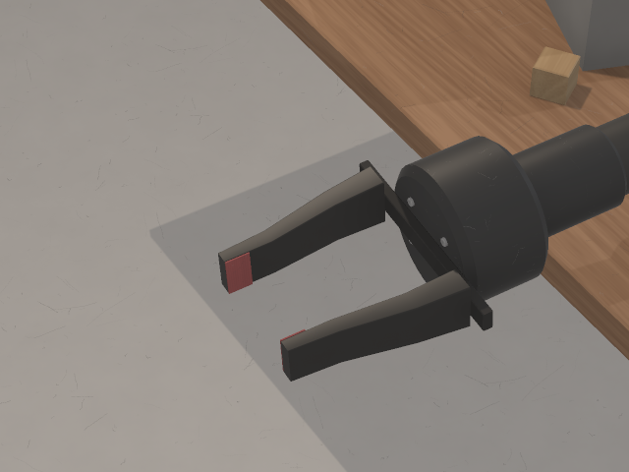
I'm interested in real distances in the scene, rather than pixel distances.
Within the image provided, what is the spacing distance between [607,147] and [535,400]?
1161 mm

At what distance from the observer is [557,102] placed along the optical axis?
1.56 meters

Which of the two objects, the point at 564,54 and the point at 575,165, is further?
the point at 564,54

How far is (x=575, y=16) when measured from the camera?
159.4cm

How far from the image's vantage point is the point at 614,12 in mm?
1560

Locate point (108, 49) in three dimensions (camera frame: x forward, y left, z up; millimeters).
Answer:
(2623, 278, 252)

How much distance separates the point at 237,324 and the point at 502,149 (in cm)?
126.0

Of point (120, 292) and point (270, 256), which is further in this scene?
point (120, 292)

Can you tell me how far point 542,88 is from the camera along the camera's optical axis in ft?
5.12

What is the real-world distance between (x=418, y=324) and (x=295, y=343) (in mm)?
65

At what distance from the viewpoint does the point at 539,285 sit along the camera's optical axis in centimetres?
230.4

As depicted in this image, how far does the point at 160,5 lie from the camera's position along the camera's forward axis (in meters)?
2.70

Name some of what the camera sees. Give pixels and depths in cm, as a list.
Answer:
- block (554,76): 154.7 cm

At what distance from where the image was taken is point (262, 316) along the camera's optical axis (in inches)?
88.95

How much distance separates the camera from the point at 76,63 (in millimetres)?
2600

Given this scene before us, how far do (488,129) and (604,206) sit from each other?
0.50m

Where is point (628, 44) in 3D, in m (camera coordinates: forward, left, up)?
(1.587, -0.257, 0.156)
